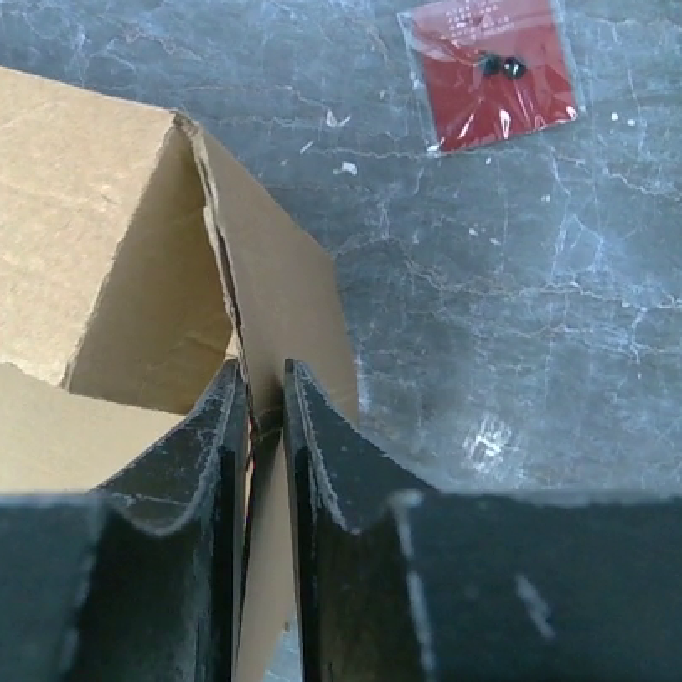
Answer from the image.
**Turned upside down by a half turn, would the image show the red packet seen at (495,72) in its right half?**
no

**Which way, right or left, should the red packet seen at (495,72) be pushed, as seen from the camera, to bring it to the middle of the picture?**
left

